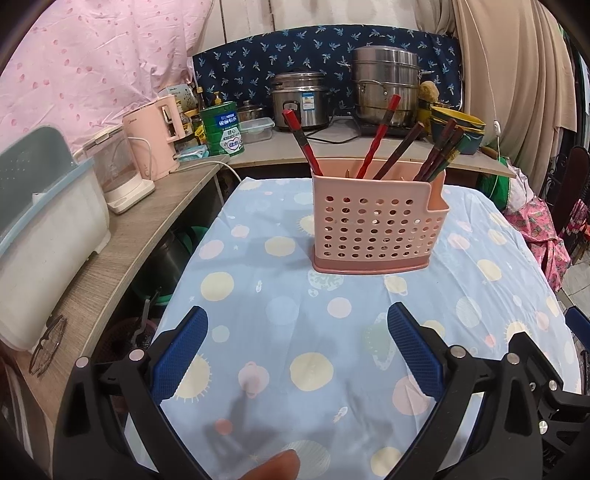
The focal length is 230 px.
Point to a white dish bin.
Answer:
(41,236)

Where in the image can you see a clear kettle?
(118, 173)

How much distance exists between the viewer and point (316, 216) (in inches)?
10.65

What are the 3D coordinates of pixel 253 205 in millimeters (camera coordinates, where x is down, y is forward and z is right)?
(-73, 475, -91)

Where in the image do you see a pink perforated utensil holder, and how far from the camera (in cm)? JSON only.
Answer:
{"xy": [376, 225], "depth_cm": 26.2}

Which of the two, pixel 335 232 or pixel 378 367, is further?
pixel 335 232

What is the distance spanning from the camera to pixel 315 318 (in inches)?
10.52

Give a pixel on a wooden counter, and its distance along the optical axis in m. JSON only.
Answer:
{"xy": [111, 251], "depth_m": 0.341}

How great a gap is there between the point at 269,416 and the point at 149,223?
0.412 metres

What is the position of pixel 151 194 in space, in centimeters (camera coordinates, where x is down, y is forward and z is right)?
(-12.2, 51.5, -38.8)

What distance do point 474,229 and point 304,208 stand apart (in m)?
0.366

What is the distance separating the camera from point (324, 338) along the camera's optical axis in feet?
0.808

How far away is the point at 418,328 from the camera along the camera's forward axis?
0.083m

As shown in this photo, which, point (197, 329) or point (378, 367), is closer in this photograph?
point (197, 329)

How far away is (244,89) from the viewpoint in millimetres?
1018

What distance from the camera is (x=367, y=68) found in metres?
0.618

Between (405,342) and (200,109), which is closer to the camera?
(405,342)

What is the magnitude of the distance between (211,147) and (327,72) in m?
0.723

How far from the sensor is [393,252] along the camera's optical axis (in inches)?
11.44

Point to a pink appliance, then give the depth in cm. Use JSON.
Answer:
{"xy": [155, 136], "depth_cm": 53.0}

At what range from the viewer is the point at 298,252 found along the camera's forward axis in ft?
1.161

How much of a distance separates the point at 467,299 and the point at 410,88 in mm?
764
